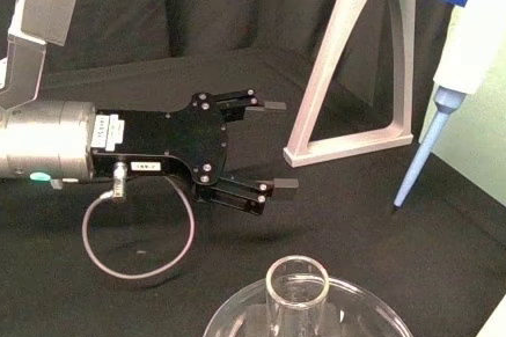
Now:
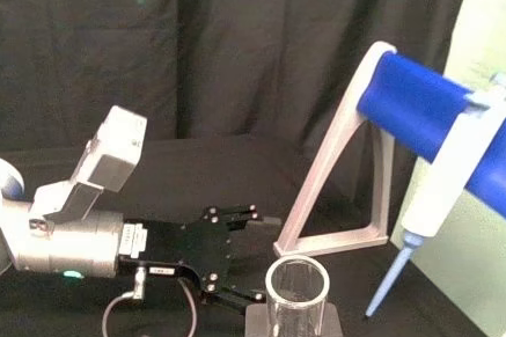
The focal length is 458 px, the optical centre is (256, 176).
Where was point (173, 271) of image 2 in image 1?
[159, 166]
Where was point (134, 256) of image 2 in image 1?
[110, 149]
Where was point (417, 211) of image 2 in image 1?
[452, 62]
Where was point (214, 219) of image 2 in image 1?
[205, 106]
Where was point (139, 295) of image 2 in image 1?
[120, 194]
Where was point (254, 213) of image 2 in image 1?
[252, 98]
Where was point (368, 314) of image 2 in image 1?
[397, 204]
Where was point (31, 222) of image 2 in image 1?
out of view
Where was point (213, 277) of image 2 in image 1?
[207, 168]
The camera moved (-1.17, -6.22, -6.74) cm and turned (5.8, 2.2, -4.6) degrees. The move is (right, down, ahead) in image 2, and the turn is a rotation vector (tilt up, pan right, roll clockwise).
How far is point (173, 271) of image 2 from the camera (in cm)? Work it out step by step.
Match in image 1: (159, 166)
Lens distortion: small
Without the rotation = (159, 166) rotated by (-5.8, -2.2, 4.6) degrees = (140, 204)
Disparity in y = 204 − 271 = -67 px
Pixels from centre = 204 − 176 = 28 px
Depth = (focal length × move down − pixels from centre × move ahead) ÷ disparity = (458 × (-6.22) − 28 × (-6.74)) ÷ (-67) = (-2848.76 − (-188.72)) ÷ (-67) = -2660.04 ÷ (-67) = 39.7 cm
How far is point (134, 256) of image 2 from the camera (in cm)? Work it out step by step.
Match in image 1: (110, 149)
Lens distortion: small
Without the rotation = (110, 149) rotated by (-5.8, -2.2, 4.6) degrees = (92, 183)
Disparity in y = 183 − 256 = -73 px
Pixels from centre = 183 − 176 = 7 px
Depth = (focal length × move down − pixels from centre × move ahead) ÷ disparity = (458 × (-6.22) − 7 × (-6.74)) ÷ (-73) = (-2848.76 − (-47.18)) ÷ (-73) = -2801.58 ÷ (-73) = 38.4 cm
